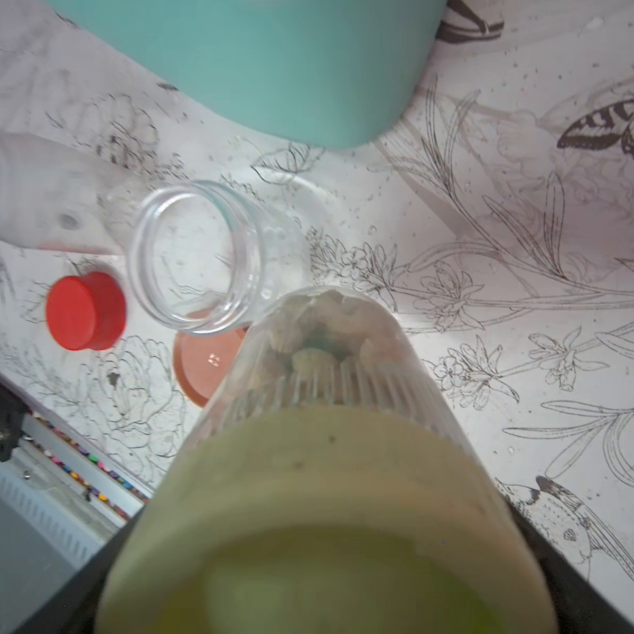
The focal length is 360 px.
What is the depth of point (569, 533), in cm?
23.8
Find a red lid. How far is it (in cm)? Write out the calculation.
Pixel: (86, 309)
Edge pixels: (46, 312), (125, 310)
Apparent size = sqrt((125 - 46)**2 + (312 - 310)**2) = 79 px
Real size ~ 7.2 cm
Distance from the camera = focal length * real size / apparent size = 360 * 7.2 / 79 = 32.8 cm
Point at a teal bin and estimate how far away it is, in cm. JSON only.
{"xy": [305, 69], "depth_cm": 15.8}
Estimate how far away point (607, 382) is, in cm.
22.6
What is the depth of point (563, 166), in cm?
22.6
